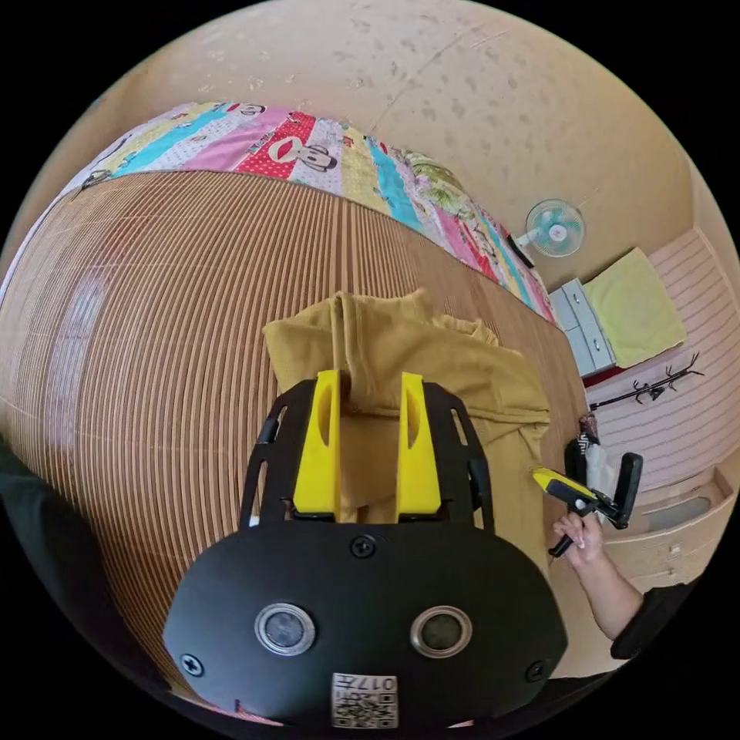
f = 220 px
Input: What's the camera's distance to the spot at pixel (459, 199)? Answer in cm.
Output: 57.8 centimeters
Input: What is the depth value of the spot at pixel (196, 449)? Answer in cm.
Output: 11.8 centimeters
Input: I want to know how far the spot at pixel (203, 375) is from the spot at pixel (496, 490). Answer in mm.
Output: 358 millimeters
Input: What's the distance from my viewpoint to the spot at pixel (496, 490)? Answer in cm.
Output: 24.9 centimeters
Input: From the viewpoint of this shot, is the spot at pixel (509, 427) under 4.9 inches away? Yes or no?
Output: No
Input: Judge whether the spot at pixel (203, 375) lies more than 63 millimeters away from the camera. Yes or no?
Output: Yes
